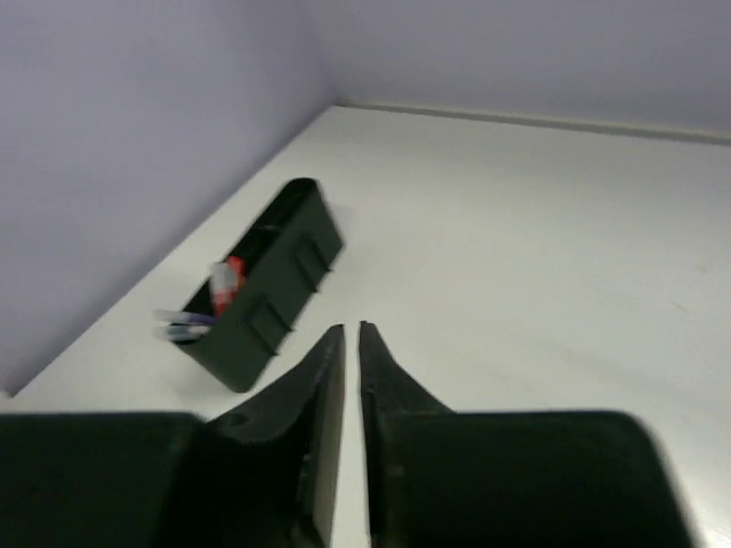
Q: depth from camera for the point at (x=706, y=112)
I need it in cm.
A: 54.4 cm.
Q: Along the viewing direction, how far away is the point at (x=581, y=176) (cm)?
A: 54.9 cm.
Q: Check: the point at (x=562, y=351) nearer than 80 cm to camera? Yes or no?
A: Yes.
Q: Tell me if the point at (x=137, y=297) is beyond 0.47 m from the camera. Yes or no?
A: Yes.
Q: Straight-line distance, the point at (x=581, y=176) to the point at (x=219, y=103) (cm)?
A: 55.4 cm.
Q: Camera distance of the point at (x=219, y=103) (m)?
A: 0.725 m.
